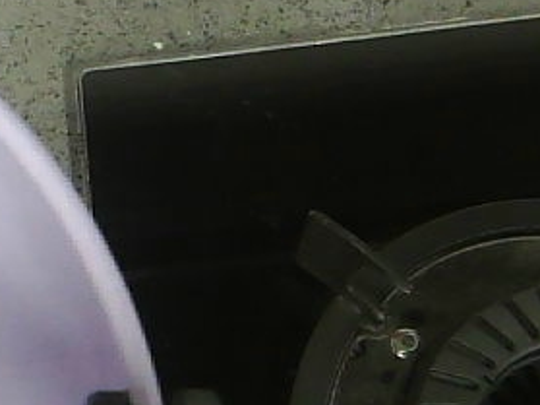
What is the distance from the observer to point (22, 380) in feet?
0.447

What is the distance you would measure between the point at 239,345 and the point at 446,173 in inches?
3.93

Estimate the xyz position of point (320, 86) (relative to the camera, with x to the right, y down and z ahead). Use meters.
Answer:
(0.019, -0.045, 0.377)

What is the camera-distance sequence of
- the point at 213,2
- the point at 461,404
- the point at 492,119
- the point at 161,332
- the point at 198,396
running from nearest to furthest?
1. the point at 198,396
2. the point at 461,404
3. the point at 161,332
4. the point at 492,119
5. the point at 213,2

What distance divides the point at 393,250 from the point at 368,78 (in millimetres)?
77

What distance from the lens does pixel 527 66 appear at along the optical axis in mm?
381

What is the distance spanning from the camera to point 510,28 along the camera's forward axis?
390mm

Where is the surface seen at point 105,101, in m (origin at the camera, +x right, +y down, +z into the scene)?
(-0.065, -0.040, 0.374)

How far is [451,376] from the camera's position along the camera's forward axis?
30.2 cm

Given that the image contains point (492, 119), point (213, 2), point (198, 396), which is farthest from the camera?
point (213, 2)

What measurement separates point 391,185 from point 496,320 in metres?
0.073

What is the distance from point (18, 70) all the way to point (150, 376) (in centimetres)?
29.0

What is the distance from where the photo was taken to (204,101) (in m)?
0.375

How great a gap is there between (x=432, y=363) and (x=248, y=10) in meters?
0.169

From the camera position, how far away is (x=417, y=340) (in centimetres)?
32.5

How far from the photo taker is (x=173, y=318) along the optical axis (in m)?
0.344

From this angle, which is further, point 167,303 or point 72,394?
point 167,303

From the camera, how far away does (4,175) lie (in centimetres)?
12.6

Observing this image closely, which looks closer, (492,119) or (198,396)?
(198,396)

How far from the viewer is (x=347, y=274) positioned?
1.062ft

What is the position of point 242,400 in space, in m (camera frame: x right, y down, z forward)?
(-0.009, 0.069, 0.332)

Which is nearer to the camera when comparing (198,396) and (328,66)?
(198,396)

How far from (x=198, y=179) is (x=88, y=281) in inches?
9.43
